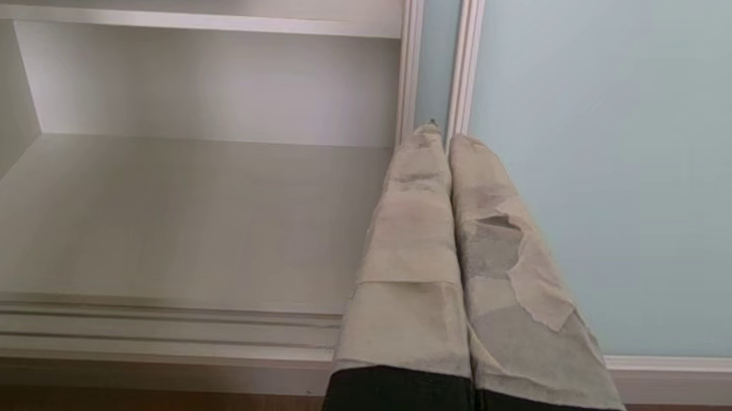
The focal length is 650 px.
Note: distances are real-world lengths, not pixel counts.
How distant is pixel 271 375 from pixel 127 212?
413 mm

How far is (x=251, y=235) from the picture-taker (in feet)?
3.517

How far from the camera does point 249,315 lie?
3.067 feet

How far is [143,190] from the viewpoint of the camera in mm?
1155

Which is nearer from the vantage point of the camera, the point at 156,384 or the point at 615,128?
the point at 615,128

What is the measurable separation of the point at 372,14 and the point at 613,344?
1.738 feet

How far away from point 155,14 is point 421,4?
0.288 metres

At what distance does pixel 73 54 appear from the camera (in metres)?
1.198

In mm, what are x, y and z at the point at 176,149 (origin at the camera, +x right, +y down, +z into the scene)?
(-359, -106, 1256)

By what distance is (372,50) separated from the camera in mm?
1167

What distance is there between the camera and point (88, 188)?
1154mm

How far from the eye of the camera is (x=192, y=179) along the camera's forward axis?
1.181 metres

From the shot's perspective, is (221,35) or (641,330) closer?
(641,330)

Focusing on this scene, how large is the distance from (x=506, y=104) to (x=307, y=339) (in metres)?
0.433

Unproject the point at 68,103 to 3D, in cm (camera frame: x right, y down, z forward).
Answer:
(-56.9, -19.5, 125.9)

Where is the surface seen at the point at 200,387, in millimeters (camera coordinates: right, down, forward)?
(-225, 249, 903)

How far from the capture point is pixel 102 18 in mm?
704

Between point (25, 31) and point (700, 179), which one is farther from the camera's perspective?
point (25, 31)

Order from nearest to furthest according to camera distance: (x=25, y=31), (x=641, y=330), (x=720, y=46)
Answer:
(x=720, y=46), (x=641, y=330), (x=25, y=31)

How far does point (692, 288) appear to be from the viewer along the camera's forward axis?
0.805 metres

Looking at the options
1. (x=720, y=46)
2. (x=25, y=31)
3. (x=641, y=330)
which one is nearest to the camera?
(x=720, y=46)

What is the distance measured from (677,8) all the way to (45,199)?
1.002 meters

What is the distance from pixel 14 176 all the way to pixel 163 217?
0.306 m
